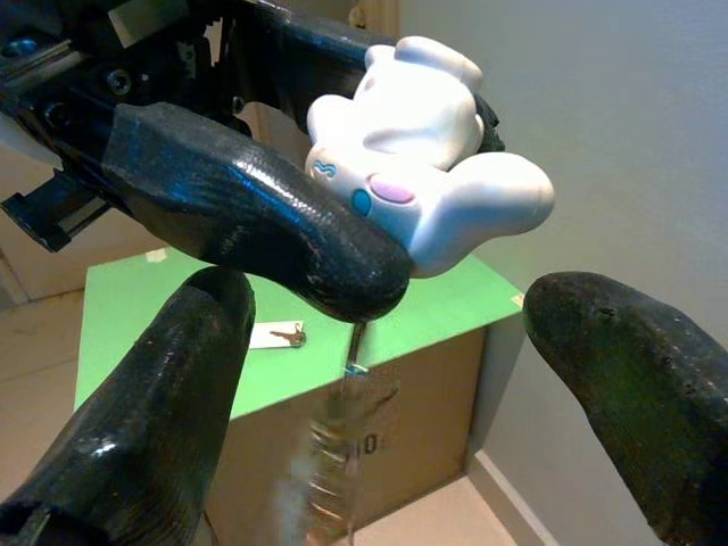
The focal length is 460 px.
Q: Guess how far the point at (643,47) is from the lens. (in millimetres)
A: Approx. 436 millimetres
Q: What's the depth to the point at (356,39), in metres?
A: Approx. 0.124 metres
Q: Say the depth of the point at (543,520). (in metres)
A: Approx. 0.773 metres
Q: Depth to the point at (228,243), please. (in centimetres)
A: Approx. 7.9 centimetres
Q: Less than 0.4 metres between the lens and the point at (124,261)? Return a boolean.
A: False
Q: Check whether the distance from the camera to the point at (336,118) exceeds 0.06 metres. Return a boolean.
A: True
